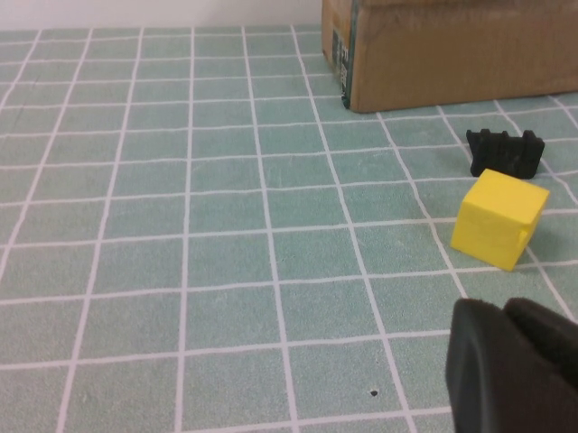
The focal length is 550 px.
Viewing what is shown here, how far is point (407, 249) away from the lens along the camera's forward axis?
327 millimetres

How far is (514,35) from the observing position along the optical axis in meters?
0.412

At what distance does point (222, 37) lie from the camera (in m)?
0.549

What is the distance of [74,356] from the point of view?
0.269 meters

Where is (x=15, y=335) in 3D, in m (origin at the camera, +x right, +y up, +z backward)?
(-0.136, -0.053, -0.278)

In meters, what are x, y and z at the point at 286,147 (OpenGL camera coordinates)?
(0.001, 0.061, -0.407)

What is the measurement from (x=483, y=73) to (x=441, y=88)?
34 mm

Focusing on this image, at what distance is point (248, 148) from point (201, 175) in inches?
1.80

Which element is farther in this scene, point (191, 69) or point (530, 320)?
point (191, 69)

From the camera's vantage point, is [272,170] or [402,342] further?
[272,170]

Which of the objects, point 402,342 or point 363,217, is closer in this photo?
point 402,342

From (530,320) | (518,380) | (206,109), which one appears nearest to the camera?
(518,380)

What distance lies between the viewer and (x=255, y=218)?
0.346 metres

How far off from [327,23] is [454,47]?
12.4 centimetres

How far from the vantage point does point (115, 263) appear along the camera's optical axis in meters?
0.316

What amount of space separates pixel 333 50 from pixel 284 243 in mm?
216

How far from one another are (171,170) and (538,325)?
32.3cm

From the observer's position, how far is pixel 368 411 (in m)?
0.249

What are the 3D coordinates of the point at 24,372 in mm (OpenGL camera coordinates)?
(-124, -68, -262)

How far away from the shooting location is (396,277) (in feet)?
1.017

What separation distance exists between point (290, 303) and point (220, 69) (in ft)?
0.918

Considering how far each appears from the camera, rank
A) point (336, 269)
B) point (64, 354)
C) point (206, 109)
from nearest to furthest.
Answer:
point (64, 354) < point (336, 269) < point (206, 109)

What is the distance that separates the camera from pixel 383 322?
0.287m
